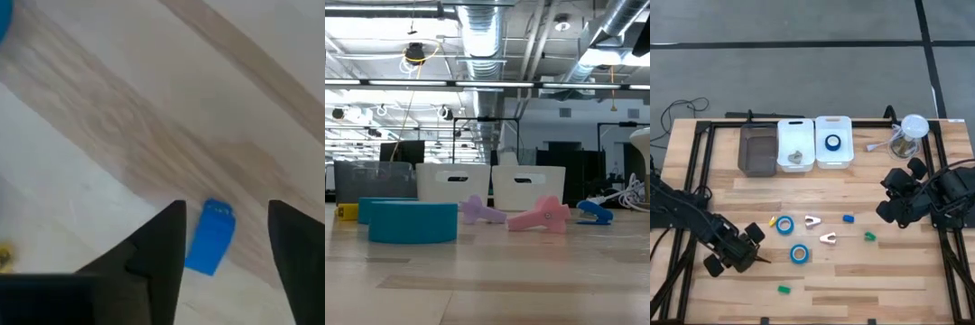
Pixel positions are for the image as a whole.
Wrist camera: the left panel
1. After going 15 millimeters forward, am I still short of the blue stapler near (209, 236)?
yes
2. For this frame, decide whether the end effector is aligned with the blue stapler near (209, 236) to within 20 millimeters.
no
